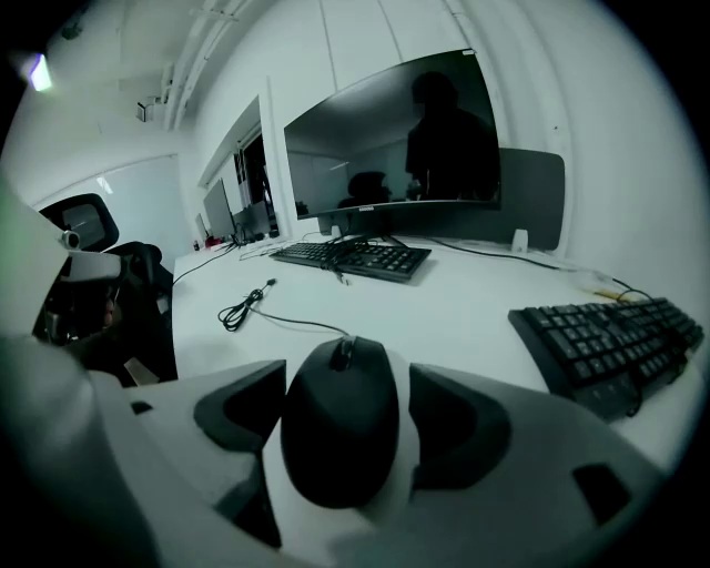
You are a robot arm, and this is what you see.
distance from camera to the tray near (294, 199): not in this picture
